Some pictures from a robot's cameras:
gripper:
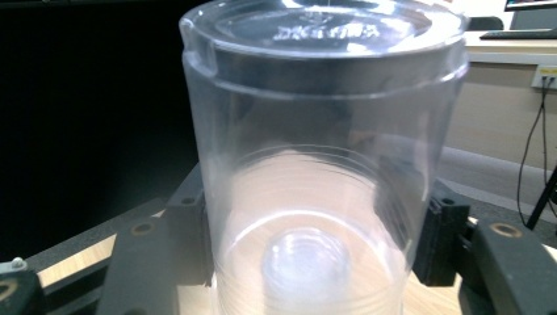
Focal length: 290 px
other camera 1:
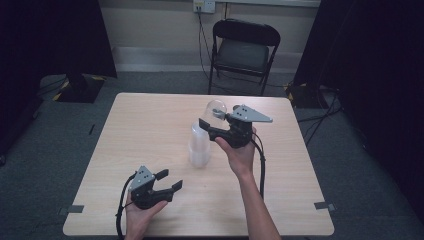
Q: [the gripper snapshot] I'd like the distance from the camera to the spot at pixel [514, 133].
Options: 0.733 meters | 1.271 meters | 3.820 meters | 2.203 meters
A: 1.271 meters
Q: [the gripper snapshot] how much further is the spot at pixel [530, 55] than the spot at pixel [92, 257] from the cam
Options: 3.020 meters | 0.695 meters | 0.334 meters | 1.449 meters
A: 0.695 meters
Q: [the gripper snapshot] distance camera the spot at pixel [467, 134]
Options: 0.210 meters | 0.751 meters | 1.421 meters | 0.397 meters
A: 1.421 meters
